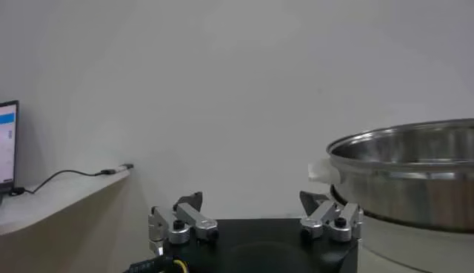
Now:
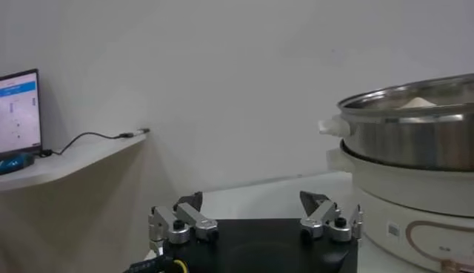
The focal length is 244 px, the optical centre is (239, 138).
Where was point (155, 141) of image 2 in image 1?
[139, 177]
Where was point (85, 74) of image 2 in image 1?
[69, 107]
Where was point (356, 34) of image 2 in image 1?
[342, 75]
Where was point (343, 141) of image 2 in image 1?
[333, 186]
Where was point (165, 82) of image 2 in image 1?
[152, 117]
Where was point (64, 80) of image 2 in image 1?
[45, 113]
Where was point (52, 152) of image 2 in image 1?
[25, 190]
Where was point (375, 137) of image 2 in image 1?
[366, 189]
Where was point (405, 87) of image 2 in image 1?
[392, 130]
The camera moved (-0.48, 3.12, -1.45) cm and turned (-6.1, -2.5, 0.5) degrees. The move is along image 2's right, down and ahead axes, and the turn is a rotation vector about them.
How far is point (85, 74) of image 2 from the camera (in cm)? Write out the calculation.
In image 1: (69, 107)
Lens distortion: small
Without the rotation = (69, 107) rotated by (6.1, 2.5, -0.5) degrees = (81, 83)
Shift in y = 83 - 74 = 9 px, too small to triangulate
Depth by eye: about 71.7 cm
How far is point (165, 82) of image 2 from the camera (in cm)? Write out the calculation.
In image 1: (152, 117)
Lens distortion: small
Without the rotation = (152, 117) rotated by (6.1, 2.5, -0.5) degrees = (162, 92)
Shift in y = 92 - 82 = 10 px
Pixels from centre = 92 - 138 = -46 px
Depth = (focal length * move down - pixels from centre * move ahead) / shift = (244 * 3.12 - (-46) * (-1.45)) / 10 = (761.28 - 66.7) / 10 = 694.58 / 10 = 69.5 cm
